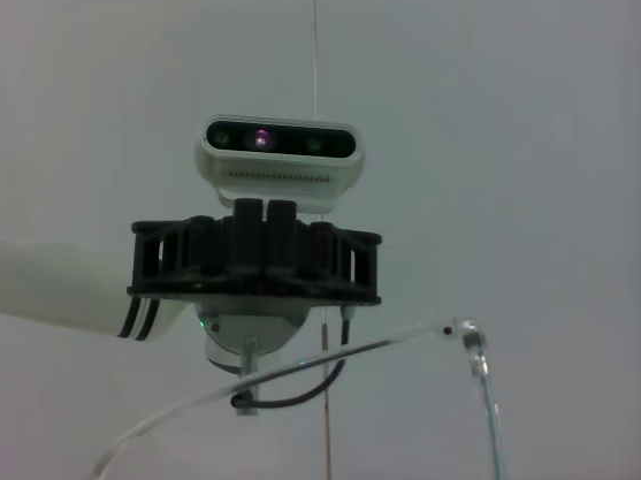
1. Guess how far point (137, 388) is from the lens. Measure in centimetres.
73.9 centimetres
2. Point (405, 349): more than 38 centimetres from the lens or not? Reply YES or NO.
YES
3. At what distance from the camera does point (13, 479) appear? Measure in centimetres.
73.4 centimetres
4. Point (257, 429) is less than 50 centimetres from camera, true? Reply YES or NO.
NO
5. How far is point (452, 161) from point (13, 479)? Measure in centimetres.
57.4 centimetres
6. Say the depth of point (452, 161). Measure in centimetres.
76.0 centimetres
